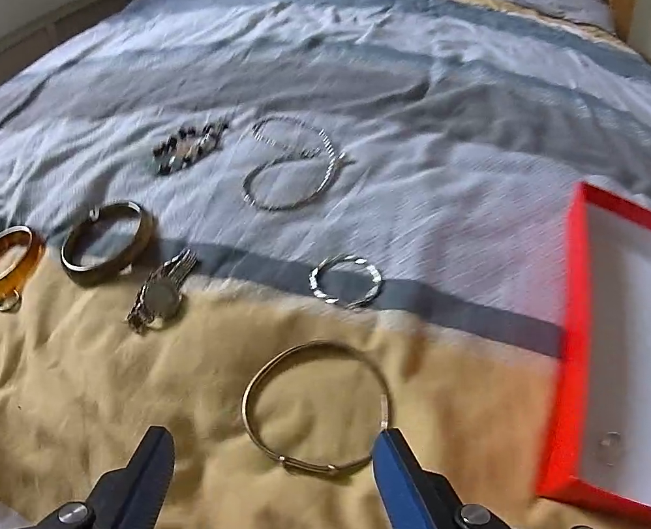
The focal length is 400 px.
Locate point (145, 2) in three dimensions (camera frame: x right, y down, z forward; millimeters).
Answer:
(-532, -889, 1016)

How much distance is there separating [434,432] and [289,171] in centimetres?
21.3

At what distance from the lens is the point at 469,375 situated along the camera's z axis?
0.191 metres

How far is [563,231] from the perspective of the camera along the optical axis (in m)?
0.262

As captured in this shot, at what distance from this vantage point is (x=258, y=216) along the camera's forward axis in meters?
0.268

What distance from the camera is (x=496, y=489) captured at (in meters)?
0.152

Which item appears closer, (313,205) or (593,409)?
(593,409)

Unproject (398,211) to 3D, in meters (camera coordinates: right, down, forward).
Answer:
(0.050, -0.037, 0.273)

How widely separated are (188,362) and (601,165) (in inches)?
15.93

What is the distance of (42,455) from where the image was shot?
0.490ft

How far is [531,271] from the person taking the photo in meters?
0.239

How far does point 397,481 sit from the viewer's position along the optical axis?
89 millimetres

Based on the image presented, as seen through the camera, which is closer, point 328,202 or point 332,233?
point 332,233

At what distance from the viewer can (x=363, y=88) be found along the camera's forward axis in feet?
1.353

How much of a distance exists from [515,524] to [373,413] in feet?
0.289

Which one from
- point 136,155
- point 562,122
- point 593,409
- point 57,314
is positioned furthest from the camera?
point 562,122

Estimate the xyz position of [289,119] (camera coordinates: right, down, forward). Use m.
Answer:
(-0.030, -0.136, 0.359)

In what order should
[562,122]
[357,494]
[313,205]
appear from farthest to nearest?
[562,122], [313,205], [357,494]

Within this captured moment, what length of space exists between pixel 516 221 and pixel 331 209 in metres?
0.135

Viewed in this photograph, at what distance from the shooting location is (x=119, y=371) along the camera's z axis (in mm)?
185

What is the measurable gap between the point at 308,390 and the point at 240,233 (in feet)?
0.384

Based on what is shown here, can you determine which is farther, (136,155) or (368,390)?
(136,155)

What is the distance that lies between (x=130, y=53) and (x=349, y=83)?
0.449 meters
